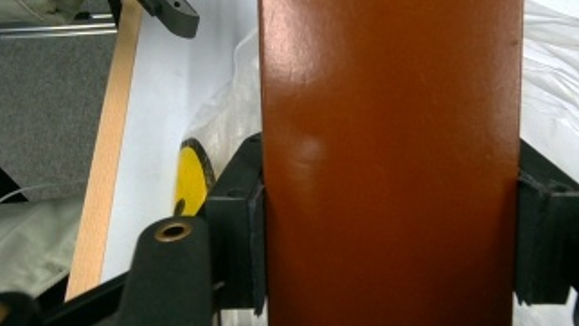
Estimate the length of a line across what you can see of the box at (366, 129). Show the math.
True size ≈ 4.8 cm
Edges: (263, 129), (518, 129)
Apparent size = 518 - 263 = 255 px
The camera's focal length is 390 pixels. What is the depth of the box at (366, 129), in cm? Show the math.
Depth = focal length · true size / apparent size = 390 · 4.8 / 255 = 7.3 cm
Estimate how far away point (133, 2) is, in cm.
35.0
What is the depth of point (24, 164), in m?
0.960
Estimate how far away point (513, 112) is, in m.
0.073
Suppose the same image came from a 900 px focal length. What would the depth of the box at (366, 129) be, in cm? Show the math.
Depth = focal length · true size / apparent size = 900 · 4.8 / 255 = 16.9 cm
